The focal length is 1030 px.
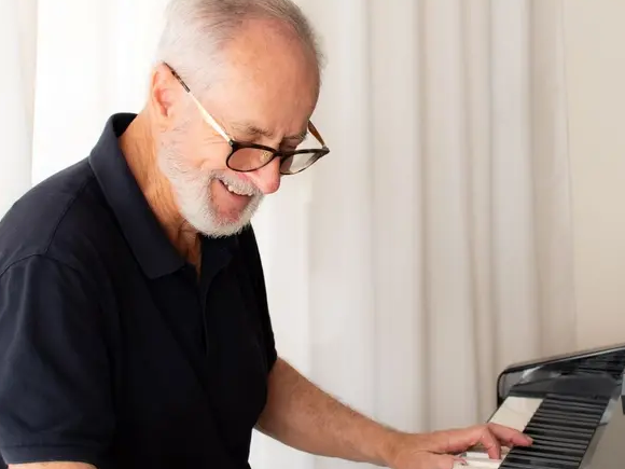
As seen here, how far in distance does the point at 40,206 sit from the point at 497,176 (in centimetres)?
170

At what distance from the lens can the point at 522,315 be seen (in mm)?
2739

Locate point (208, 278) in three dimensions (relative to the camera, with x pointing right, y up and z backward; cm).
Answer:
(-14, -6, -142)

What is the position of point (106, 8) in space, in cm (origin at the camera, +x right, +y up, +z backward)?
(-33, 37, -167)

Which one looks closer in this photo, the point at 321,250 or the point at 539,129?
the point at 321,250

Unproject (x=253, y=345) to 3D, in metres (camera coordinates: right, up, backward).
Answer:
(-0.08, -0.16, -1.49)

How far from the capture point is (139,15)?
1.70 m

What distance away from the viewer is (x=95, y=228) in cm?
124

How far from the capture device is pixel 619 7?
2.74 m

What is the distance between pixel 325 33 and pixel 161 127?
0.93 metres

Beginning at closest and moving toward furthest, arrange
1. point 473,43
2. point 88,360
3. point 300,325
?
point 88,360 < point 300,325 < point 473,43

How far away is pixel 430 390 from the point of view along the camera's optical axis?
99.9 inches

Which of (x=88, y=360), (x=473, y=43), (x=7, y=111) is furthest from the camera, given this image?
(x=473, y=43)

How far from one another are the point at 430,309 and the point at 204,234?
123cm

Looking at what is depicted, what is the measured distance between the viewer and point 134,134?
1361 mm

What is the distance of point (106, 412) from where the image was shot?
1.16 m

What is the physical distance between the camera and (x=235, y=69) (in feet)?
3.99

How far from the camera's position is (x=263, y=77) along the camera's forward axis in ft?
4.01

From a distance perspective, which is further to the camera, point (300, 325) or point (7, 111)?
point (300, 325)

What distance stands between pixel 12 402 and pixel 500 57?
6.18 ft

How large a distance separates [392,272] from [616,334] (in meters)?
0.83

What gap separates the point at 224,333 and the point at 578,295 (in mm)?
1652

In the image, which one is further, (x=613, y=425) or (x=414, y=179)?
(x=414, y=179)
